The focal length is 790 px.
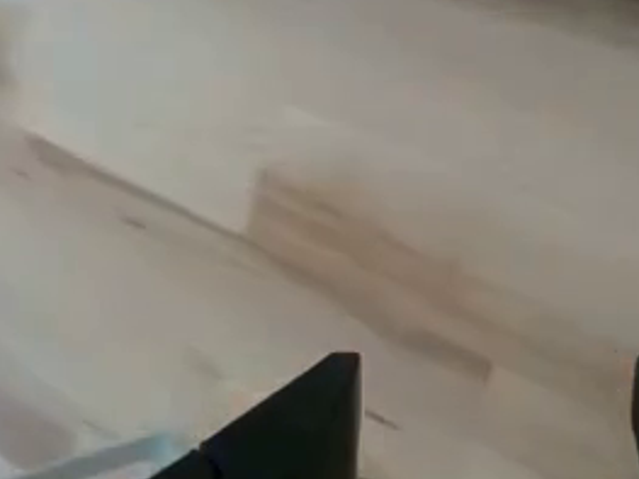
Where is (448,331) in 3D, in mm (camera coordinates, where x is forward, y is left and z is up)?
(211, -35, -25)

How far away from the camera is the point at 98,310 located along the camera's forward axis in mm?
303

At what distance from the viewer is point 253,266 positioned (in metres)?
0.254

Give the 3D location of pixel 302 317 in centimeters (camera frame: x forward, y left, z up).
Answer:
(24.3, 0.4, -2.3)

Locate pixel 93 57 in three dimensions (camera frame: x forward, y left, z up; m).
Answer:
(0.297, 0.079, 0.065)

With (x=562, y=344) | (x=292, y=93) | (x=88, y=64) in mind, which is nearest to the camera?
(x=562, y=344)

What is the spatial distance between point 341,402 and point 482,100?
12.9cm

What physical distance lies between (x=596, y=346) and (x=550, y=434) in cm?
2.6

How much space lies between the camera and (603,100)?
182 millimetres

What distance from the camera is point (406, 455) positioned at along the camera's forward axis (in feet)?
0.726

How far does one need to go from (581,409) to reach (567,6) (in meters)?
0.099

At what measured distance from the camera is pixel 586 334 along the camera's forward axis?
0.187 metres

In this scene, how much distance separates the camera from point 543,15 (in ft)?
0.625

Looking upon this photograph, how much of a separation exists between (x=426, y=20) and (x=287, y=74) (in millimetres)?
49

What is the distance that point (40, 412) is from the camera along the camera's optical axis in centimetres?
32.9

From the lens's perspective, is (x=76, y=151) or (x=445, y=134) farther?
(x=76, y=151)

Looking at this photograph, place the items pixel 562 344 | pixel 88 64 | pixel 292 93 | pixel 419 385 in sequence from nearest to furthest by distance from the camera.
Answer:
1. pixel 562 344
2. pixel 419 385
3. pixel 292 93
4. pixel 88 64

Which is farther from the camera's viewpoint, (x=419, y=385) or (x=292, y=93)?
(x=292, y=93)

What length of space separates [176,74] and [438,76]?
100 millimetres

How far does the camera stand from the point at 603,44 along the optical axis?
0.594ft

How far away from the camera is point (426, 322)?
21.5 centimetres

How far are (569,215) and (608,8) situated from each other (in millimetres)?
50

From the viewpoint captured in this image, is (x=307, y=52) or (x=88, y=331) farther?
(x=88, y=331)
